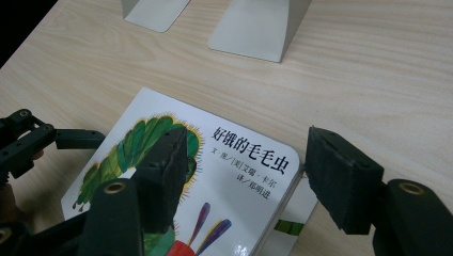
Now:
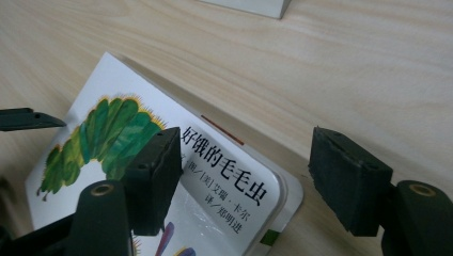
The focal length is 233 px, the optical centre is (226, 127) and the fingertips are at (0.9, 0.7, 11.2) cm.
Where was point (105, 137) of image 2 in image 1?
[142, 148]
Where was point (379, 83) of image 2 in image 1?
[355, 104]
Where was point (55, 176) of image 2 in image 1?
[91, 189]
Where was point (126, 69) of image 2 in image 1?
[161, 96]
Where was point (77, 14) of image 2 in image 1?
[106, 59]
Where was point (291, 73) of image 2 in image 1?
[291, 99]
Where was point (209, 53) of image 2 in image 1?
[226, 87]
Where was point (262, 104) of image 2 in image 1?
[271, 122]
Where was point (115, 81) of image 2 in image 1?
[152, 106]
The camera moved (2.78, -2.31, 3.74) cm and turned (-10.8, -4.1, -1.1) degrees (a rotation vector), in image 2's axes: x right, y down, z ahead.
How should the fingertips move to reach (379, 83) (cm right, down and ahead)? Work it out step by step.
In image 1: (355, 104)
Lens distortion: small
Corrected for the turn = (355, 104) rotated by (10.8, 4.1, 1.1) degrees = (384, 59)
Shift in y = 59 − 83 = -24 px
Pixels from centre = 59 − 127 = -68 px
Depth = (focal length × move down − pixels from centre × move ahead) ÷ shift = (233 × (-2.31) − (-68) × 3.74) ÷ (-24) = (-538.23 − (-254.32)) ÷ (-24) = -283.91 ÷ (-24) = 11.8 cm
Right of the camera ≈ 7.9 cm
Down from the camera ≈ -2.3 cm
Offset = (right, down, depth) − fingertips = (7.9, -2.3, 11.8) − (0.9, 0.7, 11.2) = (7.0, -3.0, 0.6) cm
Would the fingertips close on that exact spot? no
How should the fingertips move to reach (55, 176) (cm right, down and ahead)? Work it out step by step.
In image 1: (91, 189)
Lens distortion: small
Corrected for the turn = (91, 189) rotated by (10.8, 4.1, 1.1) degrees = (115, 140)
Shift in x = 115 − 55 = 60 px
Pixels from centre = 115 − 226 = -111 px
Depth = (focal length × move right − pixels from centre × move ahead) ÷ shift = (233 × 2.78 − (-111) × 3.74) ÷ 60 = (647.74 − (-415.14)) ÷ 60 = 1062.88 ÷ 60 = 17.7 cm
Right of the camera = (x − centre x) × depth ÷ focal length = (55 − 226) × 17.7 ÷ 233 = -13.0 cm
Down from the camera = (y − centre y) × depth ÷ focal length = (176 − 127) × 17.7 ÷ 233 = 3.7 cm
Offset = (right, down, depth) − fingertips = (-13.0, 3.7, 17.7) − (0.9, 0.7, 11.2) = (-13.9, 3.0, 6.5) cm
Would the fingertips close on that exact spot? no
